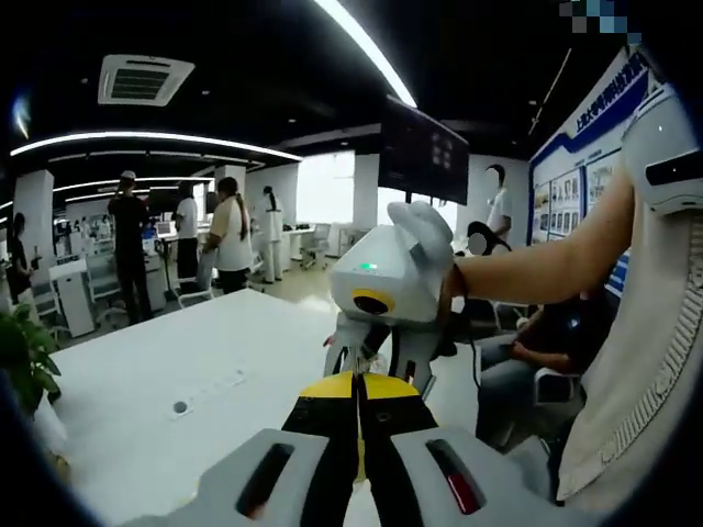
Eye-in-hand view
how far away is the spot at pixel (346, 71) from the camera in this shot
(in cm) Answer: 209
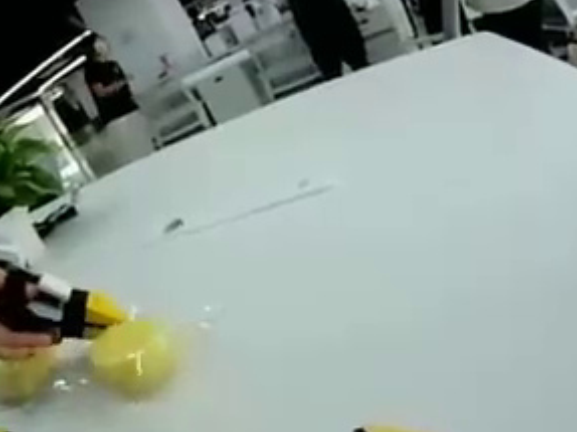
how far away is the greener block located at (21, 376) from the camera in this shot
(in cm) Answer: 36
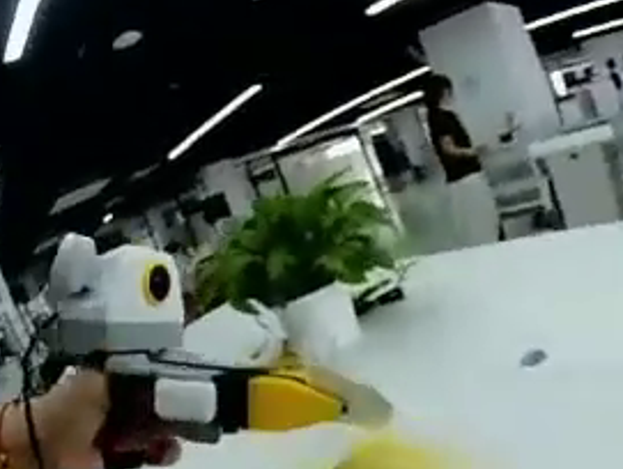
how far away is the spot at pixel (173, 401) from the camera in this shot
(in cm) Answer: 23
